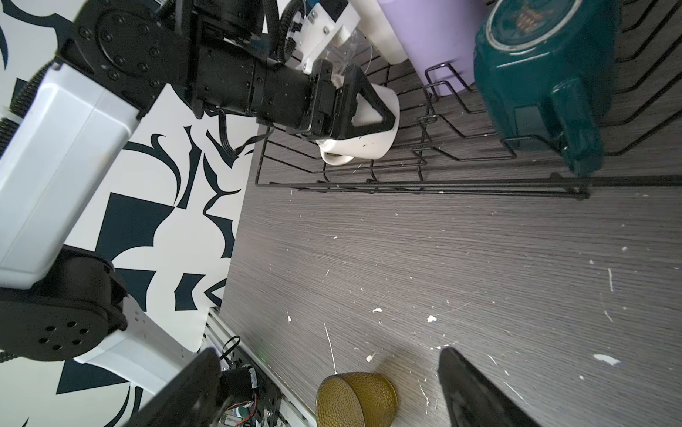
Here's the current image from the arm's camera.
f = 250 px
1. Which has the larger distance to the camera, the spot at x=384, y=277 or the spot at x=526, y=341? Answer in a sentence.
It would be the spot at x=384, y=277.
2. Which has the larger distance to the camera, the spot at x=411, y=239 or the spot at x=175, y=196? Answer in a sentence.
It would be the spot at x=175, y=196.
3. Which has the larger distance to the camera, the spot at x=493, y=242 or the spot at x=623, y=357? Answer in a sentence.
It would be the spot at x=493, y=242.
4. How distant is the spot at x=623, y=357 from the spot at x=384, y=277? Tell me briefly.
About 21.6 cm.
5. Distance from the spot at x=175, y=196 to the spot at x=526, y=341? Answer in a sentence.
It's about 74.0 cm.
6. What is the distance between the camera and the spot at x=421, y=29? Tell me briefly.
Maybe 23.0 cm.
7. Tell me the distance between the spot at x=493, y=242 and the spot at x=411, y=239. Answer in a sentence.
It's about 9.3 cm.
